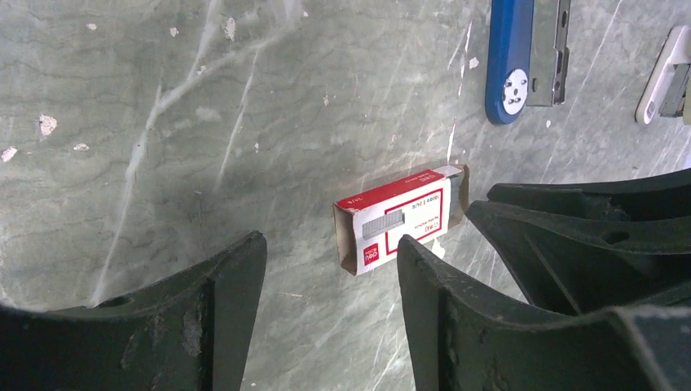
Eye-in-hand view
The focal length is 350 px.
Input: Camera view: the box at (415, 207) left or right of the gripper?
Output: Looks like right.
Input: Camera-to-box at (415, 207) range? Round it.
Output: It's about 19 centimeters away.
